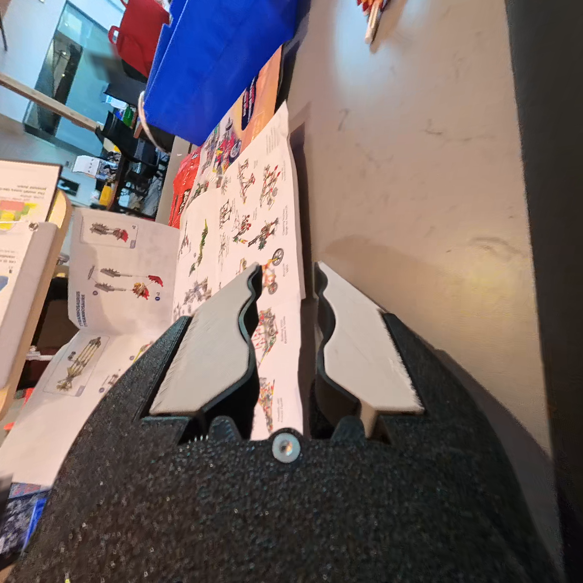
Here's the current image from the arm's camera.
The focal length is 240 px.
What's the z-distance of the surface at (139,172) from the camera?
About 371.4 cm
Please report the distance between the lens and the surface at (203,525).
About 4.1 cm
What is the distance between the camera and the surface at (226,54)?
About 30.7 cm
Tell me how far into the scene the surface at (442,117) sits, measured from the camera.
About 14.0 cm
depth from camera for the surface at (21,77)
About 498.4 cm
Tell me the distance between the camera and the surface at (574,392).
About 7.6 cm
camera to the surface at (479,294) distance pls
About 11.0 cm
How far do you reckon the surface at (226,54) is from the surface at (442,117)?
About 30.9 cm
